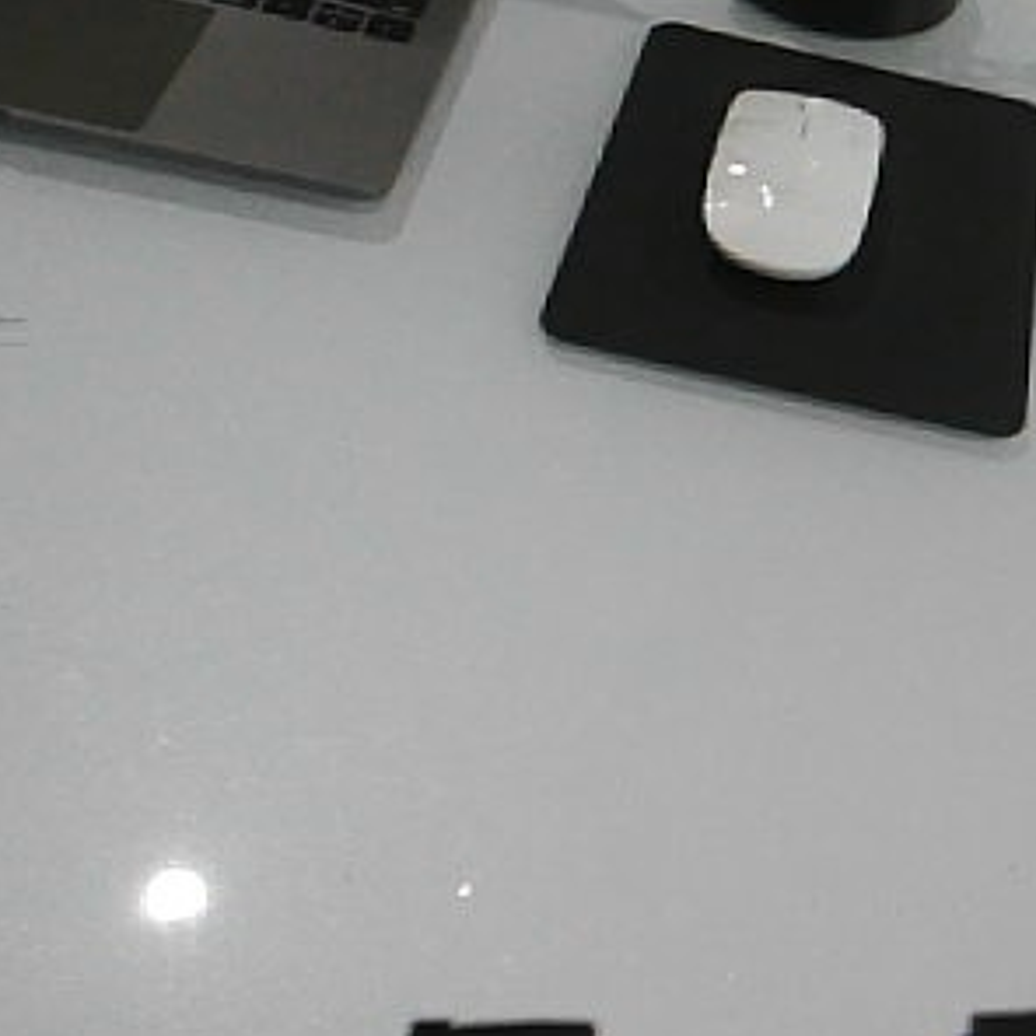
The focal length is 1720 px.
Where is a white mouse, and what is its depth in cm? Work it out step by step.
Location: (799, 159)
Endpoints: (713, 166), (869, 205)
Size in pixels = sqrt((869 - 713)^2 + (205 - 166)^2) = 161 px
Real size ≈ 5.7 cm
Depth = focal length * real size / size in pixels = 1720 * 5.7 / 161 = 60.9 cm
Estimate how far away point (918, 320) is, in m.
0.600
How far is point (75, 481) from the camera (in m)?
0.493
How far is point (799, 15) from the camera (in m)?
0.714
